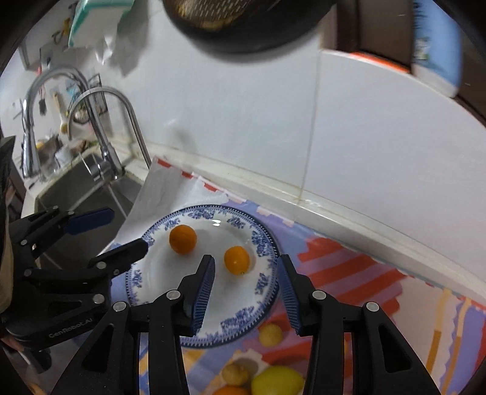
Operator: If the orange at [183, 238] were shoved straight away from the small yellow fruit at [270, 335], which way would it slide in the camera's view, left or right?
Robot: Left
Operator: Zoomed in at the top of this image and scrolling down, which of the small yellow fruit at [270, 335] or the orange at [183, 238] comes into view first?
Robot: The orange
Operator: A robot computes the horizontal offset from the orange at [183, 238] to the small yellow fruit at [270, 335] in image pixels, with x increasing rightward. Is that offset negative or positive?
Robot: Positive
